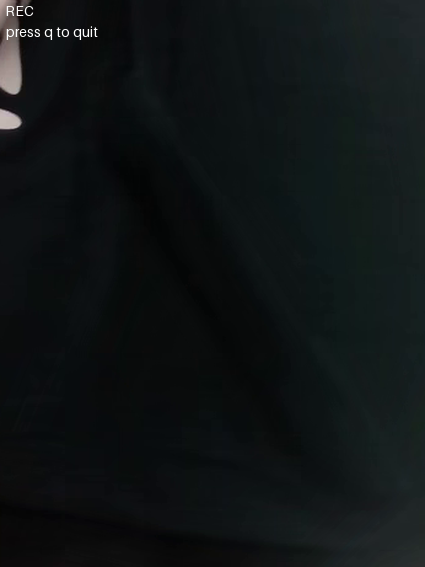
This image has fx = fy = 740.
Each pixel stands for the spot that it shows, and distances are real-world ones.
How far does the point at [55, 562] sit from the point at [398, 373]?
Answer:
roughly 18.0 centimeters
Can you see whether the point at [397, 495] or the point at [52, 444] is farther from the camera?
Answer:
the point at [397, 495]
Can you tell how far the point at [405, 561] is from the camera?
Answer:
roughly 29.9 centimeters
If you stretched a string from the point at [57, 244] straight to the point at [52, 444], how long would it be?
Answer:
roughly 7.6 centimeters
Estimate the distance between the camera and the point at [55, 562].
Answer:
roughly 23.5 centimeters
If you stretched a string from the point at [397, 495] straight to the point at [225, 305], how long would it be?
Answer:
roughly 10.5 centimeters
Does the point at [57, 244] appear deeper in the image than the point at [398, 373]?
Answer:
no
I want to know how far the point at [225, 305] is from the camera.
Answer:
roughly 29.7 centimeters
